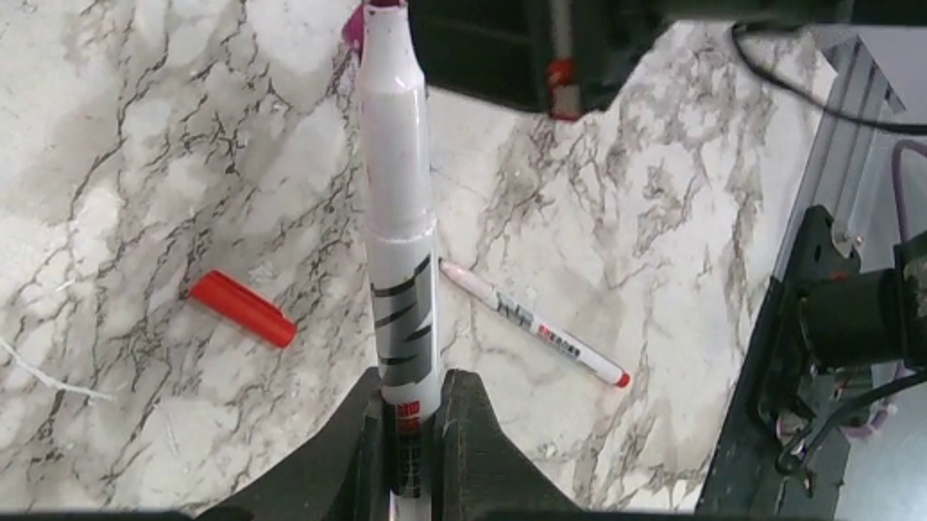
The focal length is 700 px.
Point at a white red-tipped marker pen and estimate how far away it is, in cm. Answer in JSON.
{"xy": [389, 83], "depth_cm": 8.3}
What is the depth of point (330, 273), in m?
0.295
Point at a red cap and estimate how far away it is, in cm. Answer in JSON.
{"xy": [215, 290], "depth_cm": 25.7}
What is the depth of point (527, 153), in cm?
37.4
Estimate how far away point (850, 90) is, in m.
0.617
